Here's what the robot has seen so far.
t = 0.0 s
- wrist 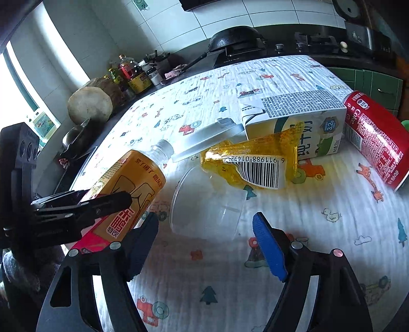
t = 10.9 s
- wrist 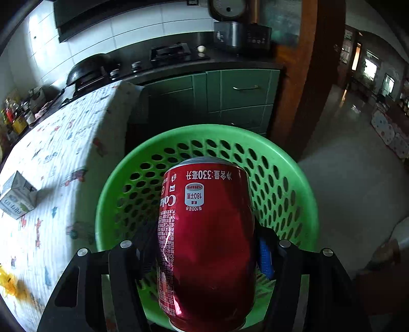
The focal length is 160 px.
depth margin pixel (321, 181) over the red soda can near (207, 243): 37.7 inches
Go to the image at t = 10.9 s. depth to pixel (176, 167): 3.9 inches
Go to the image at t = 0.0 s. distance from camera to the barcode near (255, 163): 4.5 inches
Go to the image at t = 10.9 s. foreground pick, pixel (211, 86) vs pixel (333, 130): pixel (211, 86)
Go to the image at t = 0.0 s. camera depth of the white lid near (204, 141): 5.7 inches
